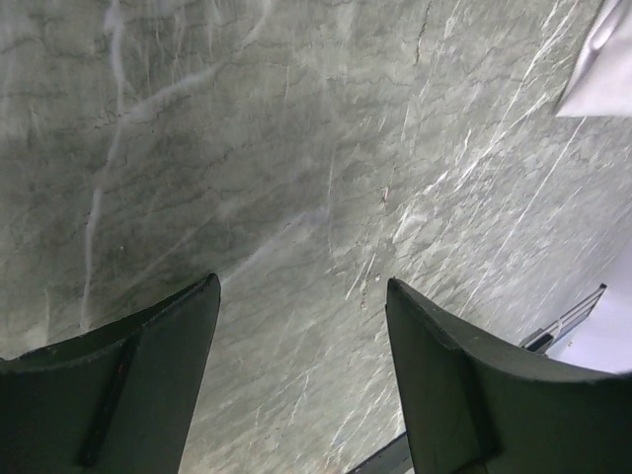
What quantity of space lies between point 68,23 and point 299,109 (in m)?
0.070

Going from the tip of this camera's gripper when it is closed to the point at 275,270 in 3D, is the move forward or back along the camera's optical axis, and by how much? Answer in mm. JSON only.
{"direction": "forward", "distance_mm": 19}

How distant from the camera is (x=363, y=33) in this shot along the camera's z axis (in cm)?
13.3

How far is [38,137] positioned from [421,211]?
173mm

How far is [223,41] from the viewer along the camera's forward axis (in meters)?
0.108

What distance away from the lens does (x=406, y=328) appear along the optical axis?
11.6 centimetres

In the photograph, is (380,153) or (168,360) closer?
(168,360)

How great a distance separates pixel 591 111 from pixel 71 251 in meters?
0.328

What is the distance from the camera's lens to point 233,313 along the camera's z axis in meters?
0.167

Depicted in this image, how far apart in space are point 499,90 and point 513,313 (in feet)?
1.003

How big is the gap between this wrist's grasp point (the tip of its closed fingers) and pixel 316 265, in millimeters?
35

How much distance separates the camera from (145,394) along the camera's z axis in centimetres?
9.0

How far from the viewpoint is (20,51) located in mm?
85

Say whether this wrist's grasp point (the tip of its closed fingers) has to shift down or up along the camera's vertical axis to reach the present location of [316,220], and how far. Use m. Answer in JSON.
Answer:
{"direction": "up", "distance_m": 0.026}

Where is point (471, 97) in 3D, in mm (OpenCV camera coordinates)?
(76, -69, 186)

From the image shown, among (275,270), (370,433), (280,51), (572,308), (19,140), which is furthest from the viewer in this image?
(572,308)

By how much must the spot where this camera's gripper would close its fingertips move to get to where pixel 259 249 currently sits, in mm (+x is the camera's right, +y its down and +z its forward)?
(-16, -14, 7)

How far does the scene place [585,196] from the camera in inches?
14.28

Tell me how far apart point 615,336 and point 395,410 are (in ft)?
1.915

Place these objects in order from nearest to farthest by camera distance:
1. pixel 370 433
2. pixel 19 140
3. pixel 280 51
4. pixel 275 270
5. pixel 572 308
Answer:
pixel 19 140, pixel 280 51, pixel 275 270, pixel 370 433, pixel 572 308

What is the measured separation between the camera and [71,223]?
110 mm

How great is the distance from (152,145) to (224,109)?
2.4 centimetres

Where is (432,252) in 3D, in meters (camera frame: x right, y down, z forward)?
(0.074, 0.008, 0.243)

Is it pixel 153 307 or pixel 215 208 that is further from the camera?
pixel 215 208

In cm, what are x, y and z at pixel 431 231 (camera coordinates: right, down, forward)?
(6.9, -0.5, 22.9)

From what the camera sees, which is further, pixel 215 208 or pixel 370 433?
pixel 370 433

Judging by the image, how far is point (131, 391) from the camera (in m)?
0.084
